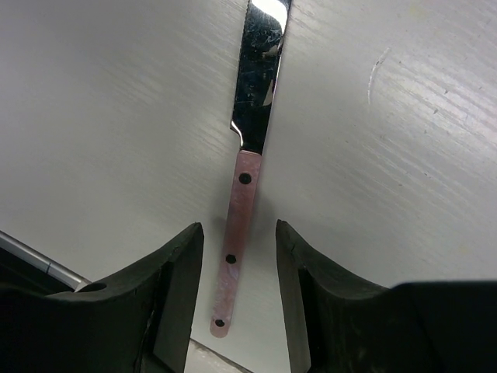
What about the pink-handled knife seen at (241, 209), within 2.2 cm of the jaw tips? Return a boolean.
true
